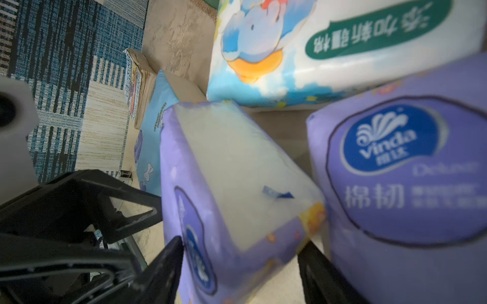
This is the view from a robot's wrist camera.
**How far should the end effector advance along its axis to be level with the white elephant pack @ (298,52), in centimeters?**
The fingertips would draw level with the white elephant pack @ (298,52) after a forward move of 3.7 centimeters.

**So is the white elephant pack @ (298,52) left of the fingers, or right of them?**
To line up with the white elephant pack @ (298,52), the gripper must shift right.

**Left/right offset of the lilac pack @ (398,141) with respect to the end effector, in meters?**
The TCP must translate sideways to align with the lilac pack @ (398,141), by 0.053 meters to the right.

